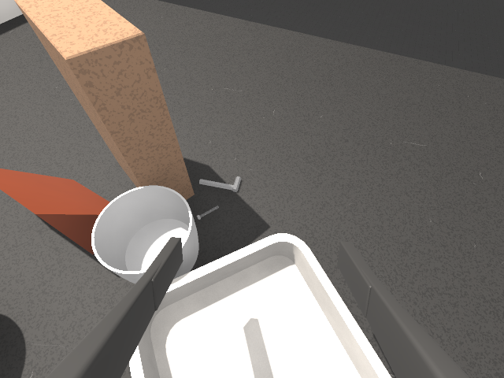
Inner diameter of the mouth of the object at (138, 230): 0.07 metres
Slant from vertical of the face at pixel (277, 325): 90°
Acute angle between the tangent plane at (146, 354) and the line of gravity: 0°
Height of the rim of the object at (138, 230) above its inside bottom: 0.05 metres
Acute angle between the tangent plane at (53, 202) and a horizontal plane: 58°
